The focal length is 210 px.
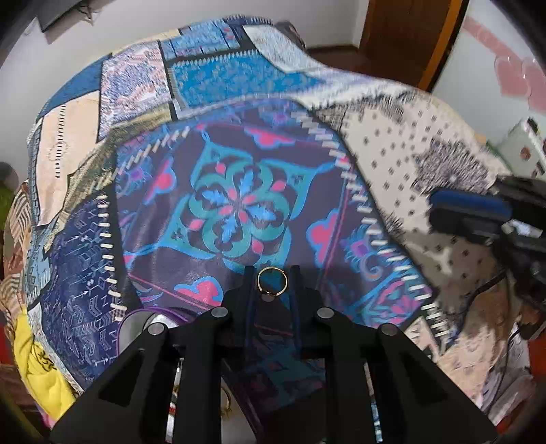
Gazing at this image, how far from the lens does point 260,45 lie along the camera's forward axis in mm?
400

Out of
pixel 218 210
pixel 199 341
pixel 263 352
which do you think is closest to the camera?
pixel 199 341

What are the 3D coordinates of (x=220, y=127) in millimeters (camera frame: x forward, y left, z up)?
(166, 46, 80)

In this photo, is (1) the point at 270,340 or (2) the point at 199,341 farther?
(1) the point at 270,340

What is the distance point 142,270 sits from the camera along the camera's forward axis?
0.395 ft

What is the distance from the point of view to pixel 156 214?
135mm

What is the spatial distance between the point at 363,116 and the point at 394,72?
1797 mm

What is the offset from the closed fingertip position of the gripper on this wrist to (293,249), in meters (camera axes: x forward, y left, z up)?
(0.010, -0.014, 0.015)

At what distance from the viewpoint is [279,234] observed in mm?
141

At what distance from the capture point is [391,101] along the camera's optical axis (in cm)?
21.0

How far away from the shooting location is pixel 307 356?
0.219 feet

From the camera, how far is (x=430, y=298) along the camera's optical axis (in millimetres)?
127

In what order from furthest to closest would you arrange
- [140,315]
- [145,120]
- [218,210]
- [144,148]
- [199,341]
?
1. [145,120]
2. [144,148]
3. [218,210]
4. [140,315]
5. [199,341]

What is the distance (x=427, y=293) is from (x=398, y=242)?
0.052 metres

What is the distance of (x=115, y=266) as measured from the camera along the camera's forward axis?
0.118 meters

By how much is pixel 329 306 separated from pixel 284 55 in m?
0.536

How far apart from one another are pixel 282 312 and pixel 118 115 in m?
0.432

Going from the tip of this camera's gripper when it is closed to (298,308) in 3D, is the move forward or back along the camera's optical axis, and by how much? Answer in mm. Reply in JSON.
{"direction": "back", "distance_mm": 47}

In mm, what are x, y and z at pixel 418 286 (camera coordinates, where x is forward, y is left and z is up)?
(134, -116, -53)

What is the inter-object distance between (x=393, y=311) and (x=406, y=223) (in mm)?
83

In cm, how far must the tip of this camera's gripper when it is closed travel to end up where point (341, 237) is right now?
5.8

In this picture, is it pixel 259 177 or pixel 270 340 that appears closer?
pixel 270 340

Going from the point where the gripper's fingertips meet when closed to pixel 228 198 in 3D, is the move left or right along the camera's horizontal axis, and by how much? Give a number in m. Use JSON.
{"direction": "left", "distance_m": 0.031}

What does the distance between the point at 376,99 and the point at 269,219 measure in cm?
21.3

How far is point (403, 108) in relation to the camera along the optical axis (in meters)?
0.202

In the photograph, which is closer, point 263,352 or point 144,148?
point 263,352

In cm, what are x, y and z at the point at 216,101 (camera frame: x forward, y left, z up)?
(24.6, 7.9, 16.2)
